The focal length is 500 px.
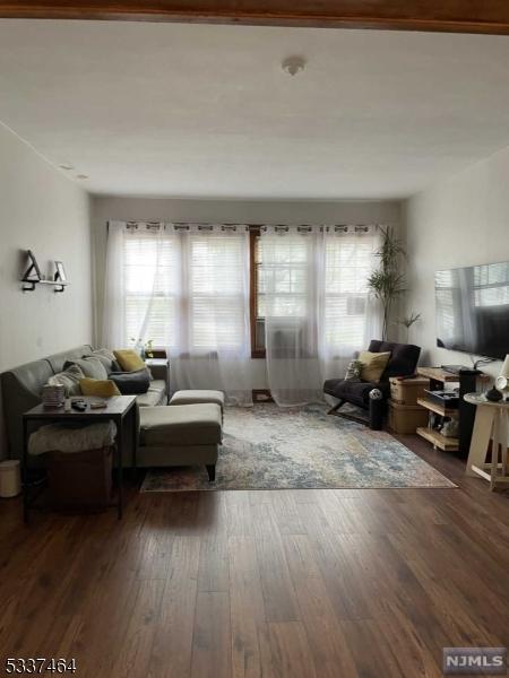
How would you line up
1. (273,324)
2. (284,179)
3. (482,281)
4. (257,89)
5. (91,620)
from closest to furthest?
1. (91,620)
2. (257,89)
3. (482,281)
4. (284,179)
5. (273,324)

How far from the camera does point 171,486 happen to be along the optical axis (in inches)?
140

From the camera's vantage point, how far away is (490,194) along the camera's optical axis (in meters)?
4.33

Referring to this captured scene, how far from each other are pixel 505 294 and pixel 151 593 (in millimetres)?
3360

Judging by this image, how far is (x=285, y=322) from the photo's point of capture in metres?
6.42

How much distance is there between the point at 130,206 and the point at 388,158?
327 centimetres

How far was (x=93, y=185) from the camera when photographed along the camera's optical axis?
558 cm

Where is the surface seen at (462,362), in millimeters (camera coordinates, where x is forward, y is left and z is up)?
(4824, -2009, -224)

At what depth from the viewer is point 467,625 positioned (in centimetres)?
205

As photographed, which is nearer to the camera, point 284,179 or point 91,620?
point 91,620

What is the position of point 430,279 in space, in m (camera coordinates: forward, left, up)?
(5.57, -1.97, 0.66)

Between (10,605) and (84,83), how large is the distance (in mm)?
2737

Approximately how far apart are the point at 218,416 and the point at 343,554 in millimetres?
1567

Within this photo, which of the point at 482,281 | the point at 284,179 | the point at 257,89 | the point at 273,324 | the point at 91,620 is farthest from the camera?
the point at 273,324

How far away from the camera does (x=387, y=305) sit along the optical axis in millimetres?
6484

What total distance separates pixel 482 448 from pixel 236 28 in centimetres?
325

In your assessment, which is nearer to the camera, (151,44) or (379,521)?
(151,44)

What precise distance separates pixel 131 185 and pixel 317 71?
3341 mm

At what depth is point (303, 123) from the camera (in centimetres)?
355

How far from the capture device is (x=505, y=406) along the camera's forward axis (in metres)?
3.48

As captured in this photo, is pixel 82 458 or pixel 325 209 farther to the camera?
pixel 325 209

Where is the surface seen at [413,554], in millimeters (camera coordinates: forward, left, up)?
(2627, -838, -1136)

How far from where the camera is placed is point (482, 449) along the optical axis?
3.78m
